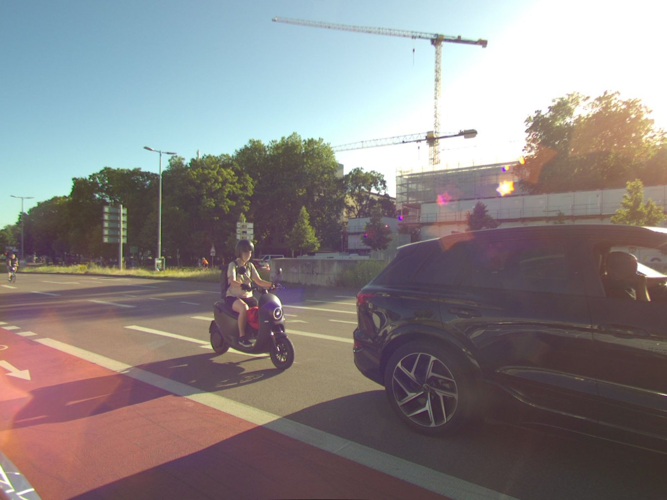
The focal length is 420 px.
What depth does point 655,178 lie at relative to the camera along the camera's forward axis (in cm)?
4645

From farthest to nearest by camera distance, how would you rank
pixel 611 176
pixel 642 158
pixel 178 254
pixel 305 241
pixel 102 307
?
pixel 178 254 > pixel 611 176 > pixel 642 158 > pixel 305 241 > pixel 102 307

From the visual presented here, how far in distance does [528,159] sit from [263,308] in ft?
210

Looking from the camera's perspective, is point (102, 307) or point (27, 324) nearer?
point (27, 324)

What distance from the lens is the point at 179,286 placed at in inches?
773

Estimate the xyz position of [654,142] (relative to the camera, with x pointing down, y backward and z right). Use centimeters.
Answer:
(-1144, -4648, 3498)

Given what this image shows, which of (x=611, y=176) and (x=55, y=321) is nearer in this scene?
(x=55, y=321)

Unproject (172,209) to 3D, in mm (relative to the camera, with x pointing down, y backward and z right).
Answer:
(-5463, -56922, -22372)

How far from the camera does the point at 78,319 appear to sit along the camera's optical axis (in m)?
9.79

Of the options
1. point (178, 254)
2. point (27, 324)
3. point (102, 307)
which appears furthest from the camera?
point (178, 254)

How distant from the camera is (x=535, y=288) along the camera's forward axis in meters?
2.98

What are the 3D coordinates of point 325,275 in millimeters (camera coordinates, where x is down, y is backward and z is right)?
(1003, -16807, -340)

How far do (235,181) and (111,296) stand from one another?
168ft

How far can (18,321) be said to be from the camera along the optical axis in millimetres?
9468

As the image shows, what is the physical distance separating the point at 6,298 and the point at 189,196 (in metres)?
46.6

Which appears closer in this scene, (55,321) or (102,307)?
(55,321)

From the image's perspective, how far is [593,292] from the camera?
273cm

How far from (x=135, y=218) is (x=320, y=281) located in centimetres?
6938

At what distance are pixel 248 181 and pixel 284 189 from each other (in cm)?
742

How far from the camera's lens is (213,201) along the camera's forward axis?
2564 inches

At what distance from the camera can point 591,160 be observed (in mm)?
48580

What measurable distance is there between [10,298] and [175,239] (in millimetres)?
53439

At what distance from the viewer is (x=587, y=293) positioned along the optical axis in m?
2.76
